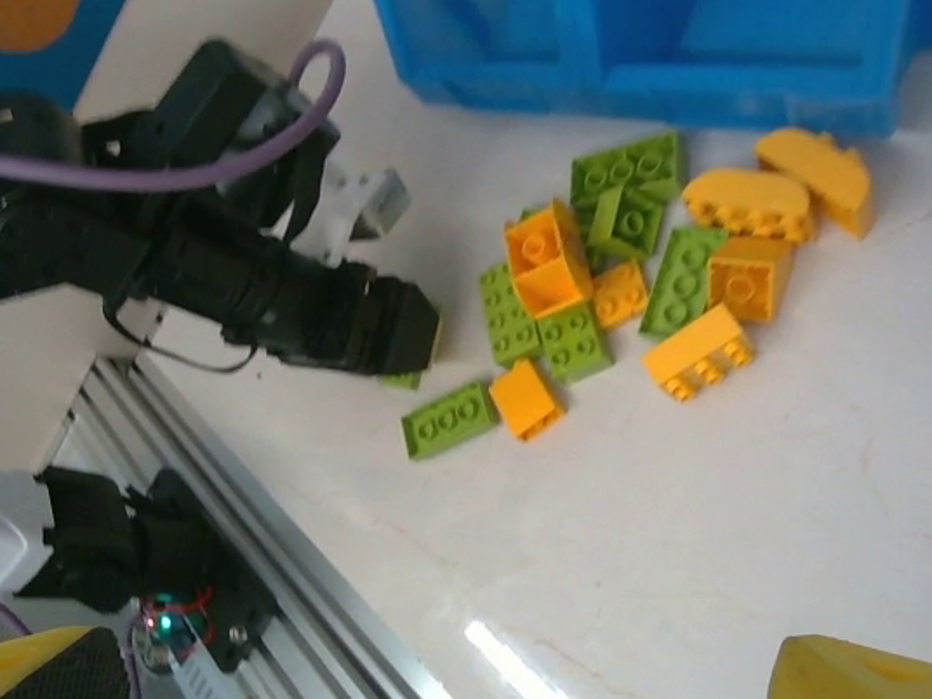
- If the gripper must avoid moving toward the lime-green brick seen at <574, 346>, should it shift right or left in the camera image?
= left
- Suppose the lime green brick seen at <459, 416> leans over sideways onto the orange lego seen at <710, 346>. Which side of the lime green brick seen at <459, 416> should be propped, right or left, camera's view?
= right
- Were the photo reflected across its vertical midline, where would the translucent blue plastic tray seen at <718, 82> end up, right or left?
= left
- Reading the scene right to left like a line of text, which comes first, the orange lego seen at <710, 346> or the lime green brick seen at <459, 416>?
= the orange lego
